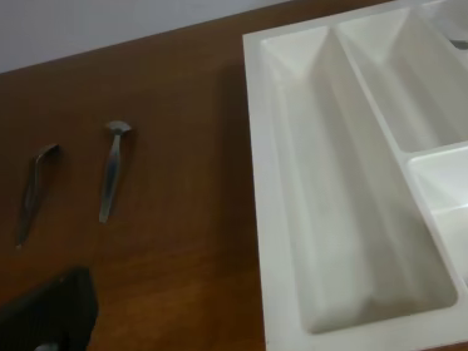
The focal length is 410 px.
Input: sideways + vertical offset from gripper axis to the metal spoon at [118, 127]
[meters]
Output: Left by 0.18 m and down by 0.10 m.
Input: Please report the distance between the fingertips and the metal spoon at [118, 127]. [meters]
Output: 0.38 m.
